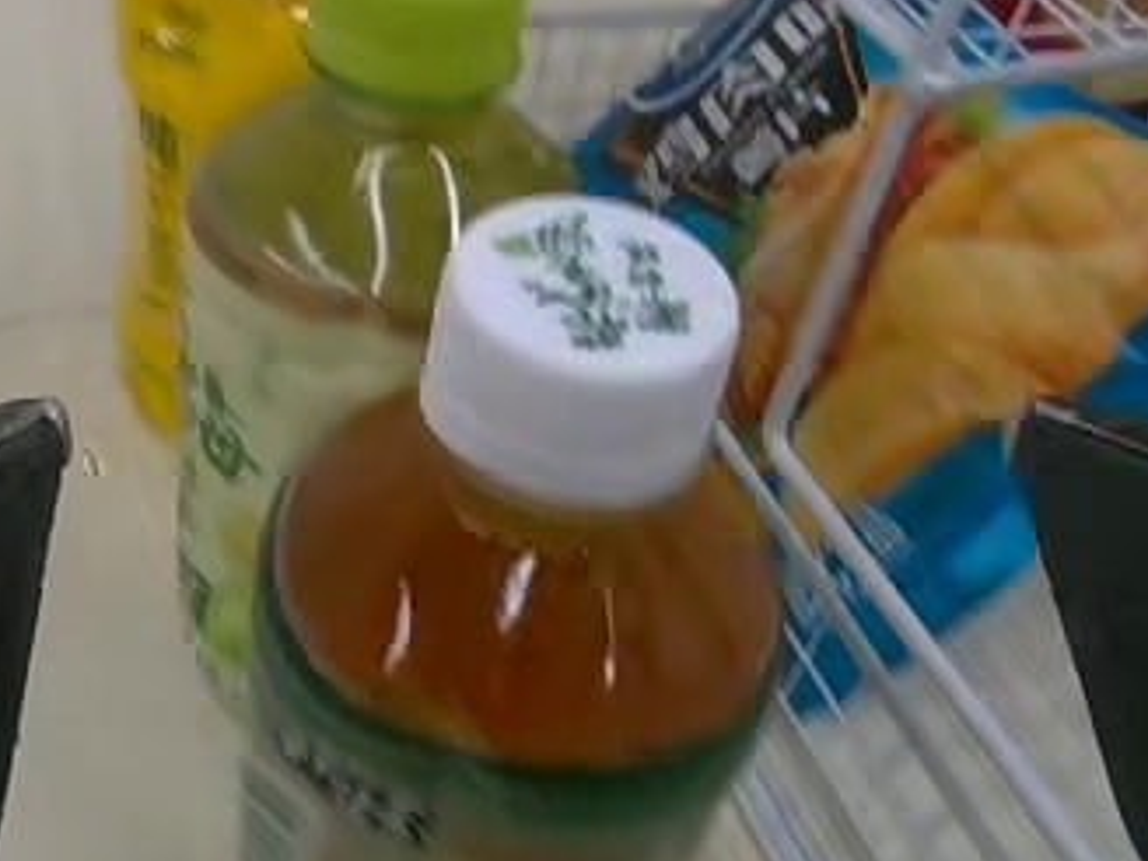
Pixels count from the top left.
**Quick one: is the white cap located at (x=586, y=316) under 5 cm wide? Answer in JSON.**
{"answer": true}

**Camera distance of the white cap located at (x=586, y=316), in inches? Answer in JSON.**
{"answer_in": 5.3}

